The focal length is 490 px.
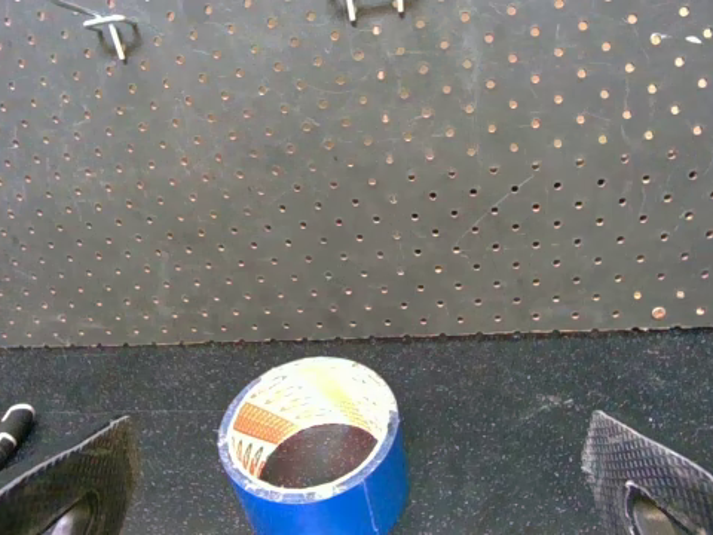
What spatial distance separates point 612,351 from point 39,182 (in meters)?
0.423

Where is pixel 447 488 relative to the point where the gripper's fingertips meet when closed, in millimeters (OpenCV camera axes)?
(46, 82, 150)

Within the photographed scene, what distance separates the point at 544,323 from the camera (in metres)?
0.331

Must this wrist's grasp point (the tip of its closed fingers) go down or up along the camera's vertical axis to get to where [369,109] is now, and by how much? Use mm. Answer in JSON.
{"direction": "up", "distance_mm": 128}

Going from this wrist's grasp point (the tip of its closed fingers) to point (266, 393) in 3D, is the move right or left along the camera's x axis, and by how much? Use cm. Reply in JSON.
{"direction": "left", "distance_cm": 5.2}

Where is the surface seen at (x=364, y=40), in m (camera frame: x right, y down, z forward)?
(0.005, -0.132, 0.283)

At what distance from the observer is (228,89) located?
12.25 inches

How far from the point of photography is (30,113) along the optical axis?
34.4 cm

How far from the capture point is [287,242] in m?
0.344

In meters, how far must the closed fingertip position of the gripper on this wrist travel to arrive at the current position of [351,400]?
0.189

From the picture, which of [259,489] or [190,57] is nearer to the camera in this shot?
[259,489]

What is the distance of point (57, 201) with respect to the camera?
36.7 cm

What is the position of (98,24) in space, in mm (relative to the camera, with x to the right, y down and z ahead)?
(-162, -153, 307)

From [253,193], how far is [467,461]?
0.216 m

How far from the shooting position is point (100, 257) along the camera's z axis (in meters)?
0.378

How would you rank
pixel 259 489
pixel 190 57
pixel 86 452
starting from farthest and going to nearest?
pixel 190 57 → pixel 259 489 → pixel 86 452

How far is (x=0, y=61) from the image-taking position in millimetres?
334

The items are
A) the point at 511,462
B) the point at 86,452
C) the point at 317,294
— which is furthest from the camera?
the point at 317,294

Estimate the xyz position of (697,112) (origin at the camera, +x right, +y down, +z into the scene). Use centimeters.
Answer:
(18.9, -8.6, 26.6)

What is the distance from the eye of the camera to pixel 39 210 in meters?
0.372

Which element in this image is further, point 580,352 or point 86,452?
point 580,352

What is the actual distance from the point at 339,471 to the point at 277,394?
0.055 metres

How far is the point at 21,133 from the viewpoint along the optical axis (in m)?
0.351

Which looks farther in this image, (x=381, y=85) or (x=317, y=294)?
(x=317, y=294)

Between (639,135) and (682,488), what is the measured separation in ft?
0.848

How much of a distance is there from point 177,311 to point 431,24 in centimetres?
27.4

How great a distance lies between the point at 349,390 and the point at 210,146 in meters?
0.185
